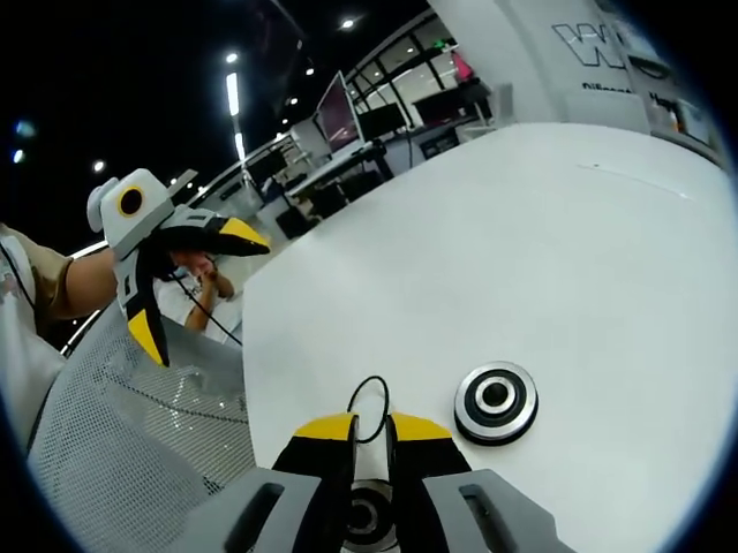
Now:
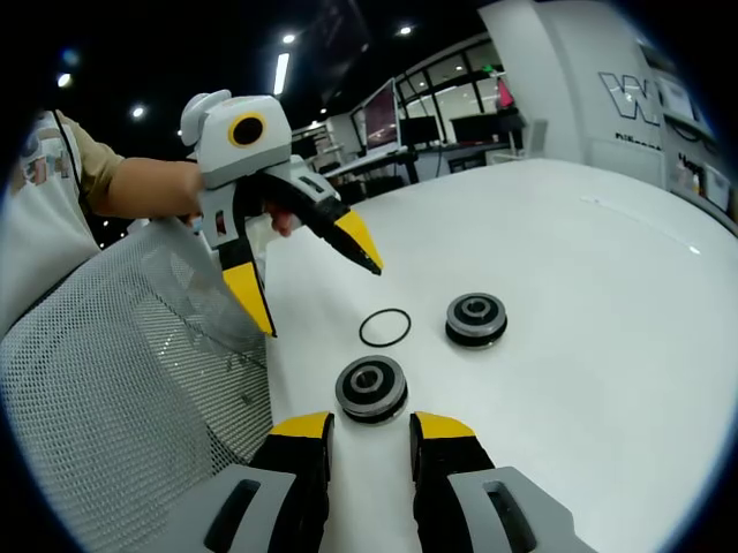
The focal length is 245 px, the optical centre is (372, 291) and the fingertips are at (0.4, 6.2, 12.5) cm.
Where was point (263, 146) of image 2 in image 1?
[148, 209]
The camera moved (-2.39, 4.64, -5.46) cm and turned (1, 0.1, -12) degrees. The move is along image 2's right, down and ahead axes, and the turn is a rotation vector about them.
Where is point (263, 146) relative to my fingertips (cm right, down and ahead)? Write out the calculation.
Same point in image 1: (148, 209)
Lens distortion: too large to triangulate
Estimated depth ≈ 14.4 cm
Right of the camera ≈ -8.0 cm
Down from the camera ≈ -10.7 cm
Offset = (right, down, depth) - fingertips = (-8.0, -10.7, 14.4) - (0.4, 6.2, 12.5) = (-8.4, -16.9, 1.9) cm
Between the fingers? no
